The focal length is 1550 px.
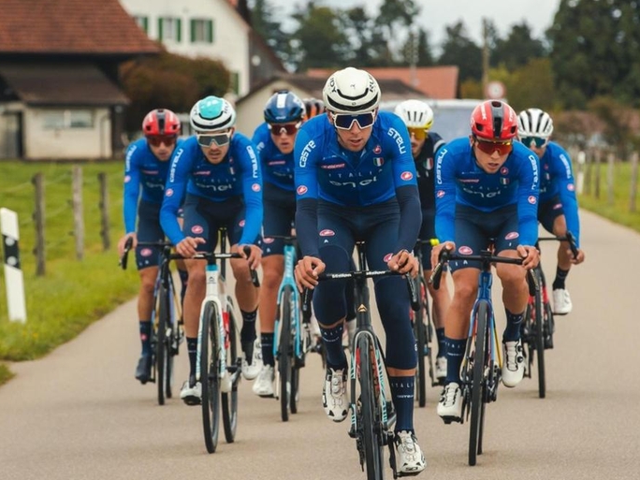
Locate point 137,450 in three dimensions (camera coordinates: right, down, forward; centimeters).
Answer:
(-98, 112, 831)

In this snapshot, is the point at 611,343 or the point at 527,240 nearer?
the point at 527,240

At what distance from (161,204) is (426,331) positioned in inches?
79.4

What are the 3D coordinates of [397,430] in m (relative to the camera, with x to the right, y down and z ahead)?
(0.35, 0.86, 6.99)

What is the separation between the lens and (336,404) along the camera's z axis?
734 centimetres

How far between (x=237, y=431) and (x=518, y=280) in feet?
6.05

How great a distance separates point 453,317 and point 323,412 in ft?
5.33

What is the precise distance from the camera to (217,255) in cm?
869

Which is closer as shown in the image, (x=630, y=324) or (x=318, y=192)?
(x=318, y=192)

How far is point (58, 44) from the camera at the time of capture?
196 feet

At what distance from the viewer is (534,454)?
7.85 m

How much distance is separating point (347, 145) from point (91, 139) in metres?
53.5

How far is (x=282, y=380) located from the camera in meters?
9.17

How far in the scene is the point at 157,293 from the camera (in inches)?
398

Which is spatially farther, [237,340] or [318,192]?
[237,340]

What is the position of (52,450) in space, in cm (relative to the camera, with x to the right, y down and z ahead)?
(-144, 114, 842)

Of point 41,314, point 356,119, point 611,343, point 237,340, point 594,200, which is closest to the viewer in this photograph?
point 356,119

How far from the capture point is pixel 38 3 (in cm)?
6226

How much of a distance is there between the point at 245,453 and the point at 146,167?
2.84 metres

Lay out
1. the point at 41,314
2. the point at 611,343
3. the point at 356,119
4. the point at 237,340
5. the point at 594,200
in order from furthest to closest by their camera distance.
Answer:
the point at 594,200 > the point at 41,314 > the point at 611,343 > the point at 237,340 > the point at 356,119

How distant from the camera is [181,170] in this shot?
30.6 feet

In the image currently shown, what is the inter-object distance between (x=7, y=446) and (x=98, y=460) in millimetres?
771

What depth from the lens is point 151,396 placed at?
10.5 metres
